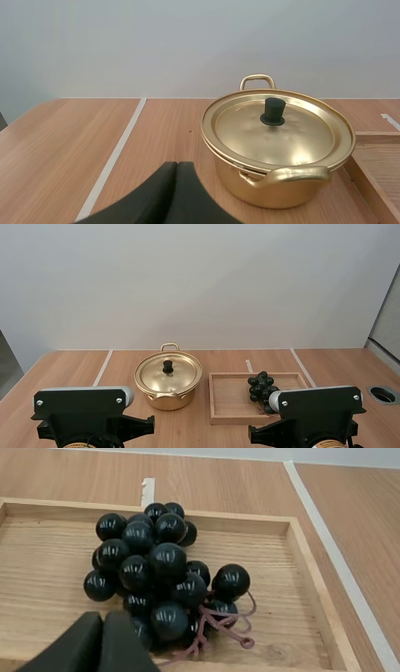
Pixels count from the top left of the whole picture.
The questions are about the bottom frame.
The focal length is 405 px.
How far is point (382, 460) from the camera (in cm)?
48.1
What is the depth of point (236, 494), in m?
0.42
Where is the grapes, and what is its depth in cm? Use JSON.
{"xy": [159, 568], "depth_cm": 22.6}
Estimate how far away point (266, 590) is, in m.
0.30
